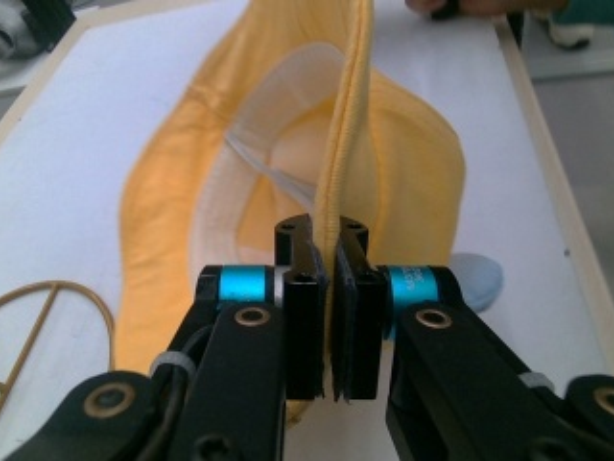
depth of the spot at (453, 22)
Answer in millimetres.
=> It's roughly 393 mm from the lens.
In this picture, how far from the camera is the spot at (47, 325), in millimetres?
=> Looks like 280 mm.
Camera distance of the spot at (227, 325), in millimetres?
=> 68 mm from the camera.
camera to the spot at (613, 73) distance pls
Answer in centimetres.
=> About 125.5 cm.
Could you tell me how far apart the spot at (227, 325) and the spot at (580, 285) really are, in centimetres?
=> ~22.8 cm
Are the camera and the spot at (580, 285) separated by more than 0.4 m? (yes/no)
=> No.
